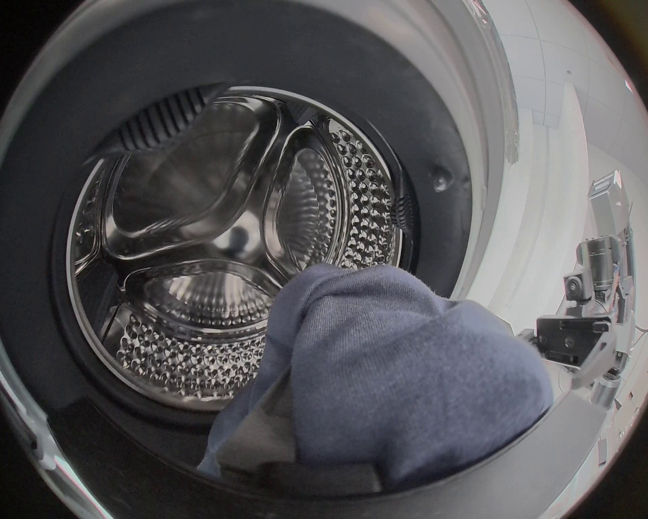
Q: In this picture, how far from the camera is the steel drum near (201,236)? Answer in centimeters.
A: Roughly 25.4 cm.
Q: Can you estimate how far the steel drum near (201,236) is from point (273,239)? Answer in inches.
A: Roughly 5.0 in.
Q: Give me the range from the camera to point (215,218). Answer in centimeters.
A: Roughly 25.3 cm.
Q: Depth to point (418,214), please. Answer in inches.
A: Roughly 5.2 in.
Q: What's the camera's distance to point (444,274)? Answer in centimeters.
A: Roughly 14.0 cm.
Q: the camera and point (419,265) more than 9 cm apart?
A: Yes.
